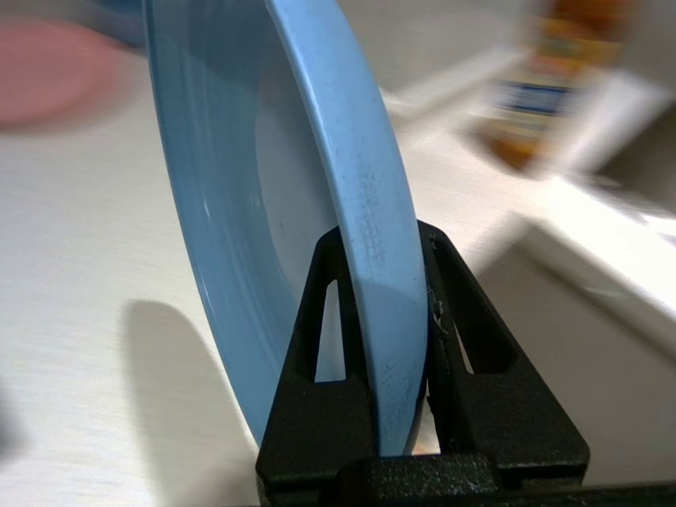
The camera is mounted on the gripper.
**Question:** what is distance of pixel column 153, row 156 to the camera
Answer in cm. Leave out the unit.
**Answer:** 50.1

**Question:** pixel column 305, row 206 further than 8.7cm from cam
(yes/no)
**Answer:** yes

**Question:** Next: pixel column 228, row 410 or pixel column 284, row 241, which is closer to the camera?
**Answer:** pixel column 284, row 241

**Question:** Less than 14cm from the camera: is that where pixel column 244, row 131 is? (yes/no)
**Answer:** no

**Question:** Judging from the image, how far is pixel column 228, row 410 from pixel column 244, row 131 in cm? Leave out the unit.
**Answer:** 22.3

